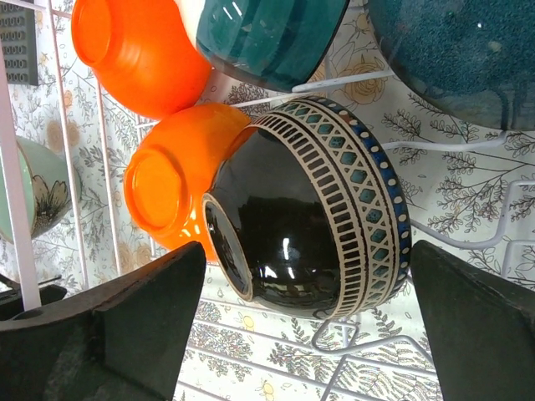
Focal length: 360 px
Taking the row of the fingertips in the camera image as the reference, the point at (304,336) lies below it.
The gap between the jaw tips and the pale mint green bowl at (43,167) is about 34.6 centimetres.
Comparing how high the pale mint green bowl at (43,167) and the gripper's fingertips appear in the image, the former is higher.
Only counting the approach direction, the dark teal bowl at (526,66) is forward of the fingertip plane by 0.5 centimetres.
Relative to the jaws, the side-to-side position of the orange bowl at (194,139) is 7.0 centimetres left.
